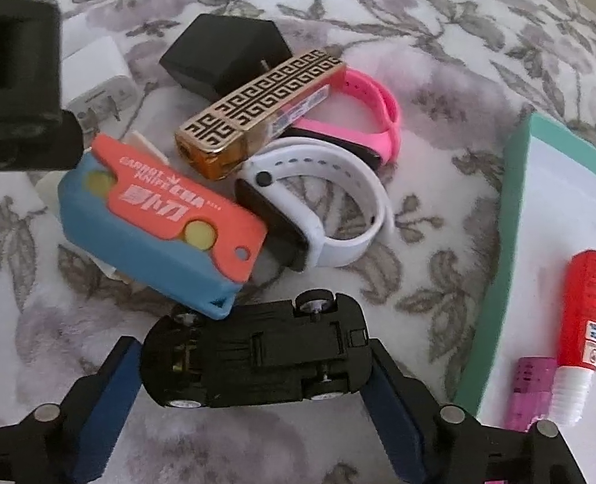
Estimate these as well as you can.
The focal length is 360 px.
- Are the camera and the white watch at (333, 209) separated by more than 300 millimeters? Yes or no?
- No.
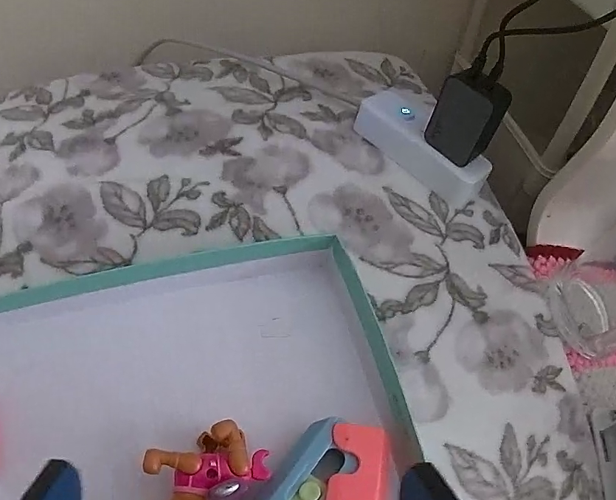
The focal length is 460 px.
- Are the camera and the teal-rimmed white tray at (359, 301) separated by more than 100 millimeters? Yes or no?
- Yes.
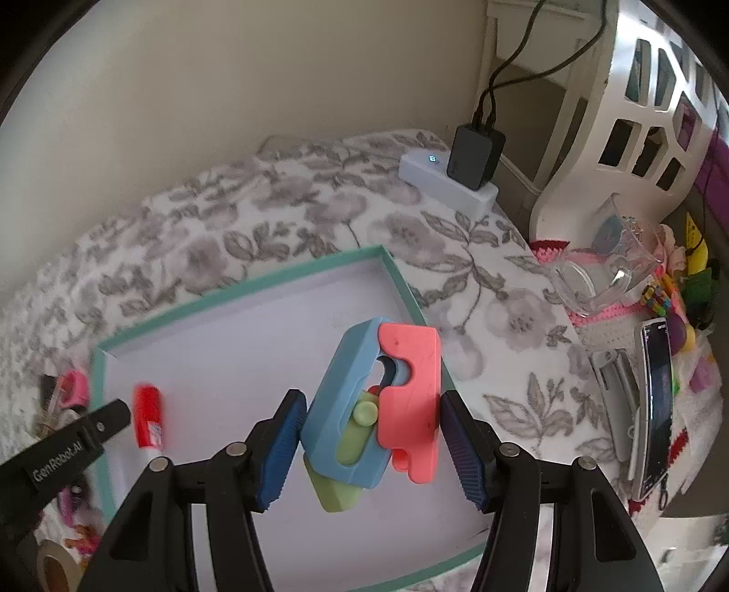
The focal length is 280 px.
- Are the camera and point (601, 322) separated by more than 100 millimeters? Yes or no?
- Yes.
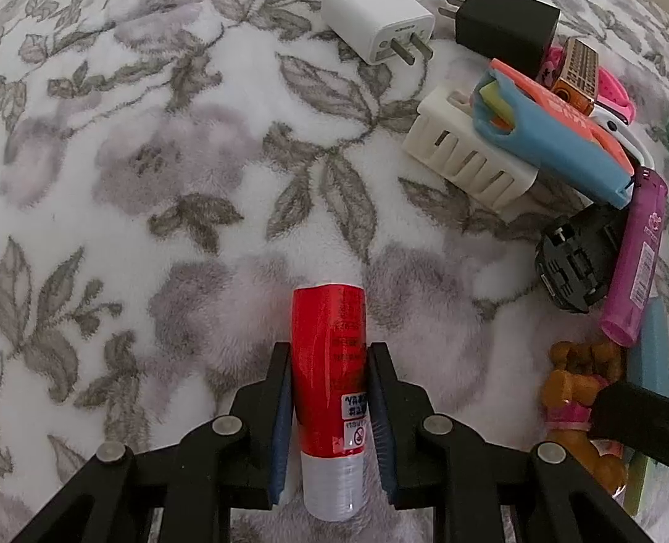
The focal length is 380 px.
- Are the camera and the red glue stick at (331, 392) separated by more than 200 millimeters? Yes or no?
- No.
